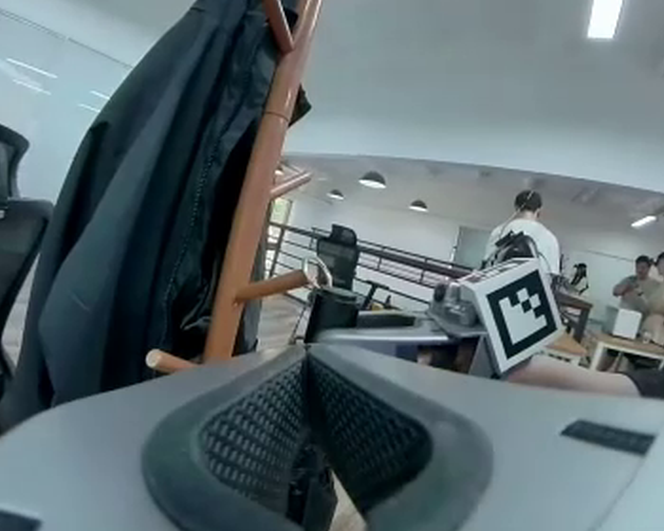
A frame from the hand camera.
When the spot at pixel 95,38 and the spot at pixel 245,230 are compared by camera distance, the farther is the spot at pixel 95,38.
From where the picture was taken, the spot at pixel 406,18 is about 2.53 m away.
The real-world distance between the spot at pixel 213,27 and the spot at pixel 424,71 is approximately 3.93 m.
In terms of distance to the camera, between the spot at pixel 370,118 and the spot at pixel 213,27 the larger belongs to the spot at pixel 370,118.
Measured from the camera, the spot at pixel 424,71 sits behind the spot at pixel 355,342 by 2.93 m.
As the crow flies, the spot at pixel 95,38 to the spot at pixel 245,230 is 3.92 m.
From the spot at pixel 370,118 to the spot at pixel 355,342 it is 4.04 m.
